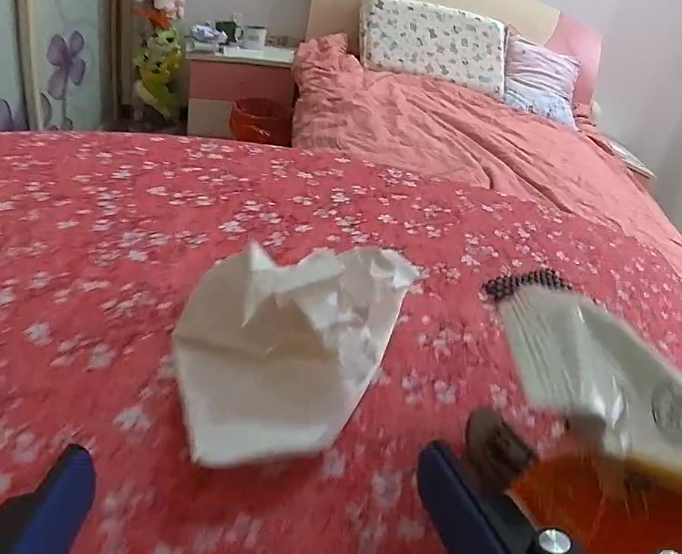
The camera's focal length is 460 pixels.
Q: Would the spot at 122,370 be farther from the viewpoint than the spot at 231,2? True or false?
A: False.
Q: Looking at this photo, what's the depth of the spot at 621,136?
A: Depth: 2.34 metres.
Q: For this image, determine the depth of the spot at 265,389.
A: The spot at 265,389 sits about 0.16 metres away.
Q: Determine whether the spot at 204,13 is located at a distance greater than 3 metres from the camera. True or false?
A: False.
